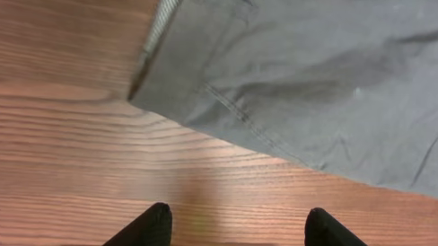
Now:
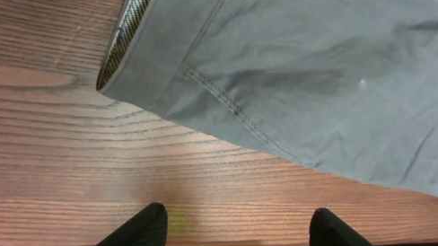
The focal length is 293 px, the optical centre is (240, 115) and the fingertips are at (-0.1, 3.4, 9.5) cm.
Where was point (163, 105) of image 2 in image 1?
[181, 113]
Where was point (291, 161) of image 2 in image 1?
[298, 164]
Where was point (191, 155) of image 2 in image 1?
[209, 159]
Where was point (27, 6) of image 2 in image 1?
[78, 38]
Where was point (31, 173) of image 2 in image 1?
[76, 172]
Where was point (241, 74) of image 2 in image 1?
[247, 86]
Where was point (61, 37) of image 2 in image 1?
[102, 60]
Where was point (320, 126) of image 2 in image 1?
[322, 130]
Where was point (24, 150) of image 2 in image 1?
[71, 152]
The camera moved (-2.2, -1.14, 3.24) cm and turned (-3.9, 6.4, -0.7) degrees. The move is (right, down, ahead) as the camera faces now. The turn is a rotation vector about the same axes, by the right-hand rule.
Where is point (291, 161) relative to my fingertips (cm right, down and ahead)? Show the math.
In image 1: (298, 164)
Lens distortion: small
With the camera's turn undone = (298, 164) rotated by (3.9, -6.4, 0.7) degrees = (264, 144)
Shift in x = 264 - 291 = -27 px
Pixels from centre = 264 - 240 = 24 px
Depth = (focal length * move right - pixels from centre * move ahead) / shift = (293 * (-2.2) - 24 * 3.24) / (-27) = (-644.6 - 77.76) / (-27) = -722.36 / (-27) = 26.8 cm
Right of the camera = (x - centre x) * depth / focal length = (291 - 240) * 26.8 / 293 = 4.7 cm
Down from the camera = (y - centre y) * depth / focal length = (161 - 115) * 26.8 / 293 = 4.2 cm
From the fingertips = (right, down, depth) - fingertips = (4.7, 4.2, 26.8) - (-0.1, 3.4, 9.5) = (4.8, 0.8, 17.3) cm
Between the fingers? no
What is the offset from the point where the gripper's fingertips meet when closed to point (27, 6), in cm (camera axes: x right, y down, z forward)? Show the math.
In image 1: (78, 38)
Lens distortion: small
With the camera's turn undone = (78, 38) rotated by (3.9, -6.4, 0.7) degrees = (29, 7)
Shift in x = 29 - 27 = 2 px, too small to triangulate
Estimated depth: about 16.2 cm
Right of the camera: about -12.0 cm
Down from the camera: about -6.1 cm
From the fingertips = (right, down, depth) - fingertips = (-12.0, -6.1, 16.2) - (-0.1, 3.4, 9.5) = (-11.9, -9.5, 6.7) cm
Between the fingers? no
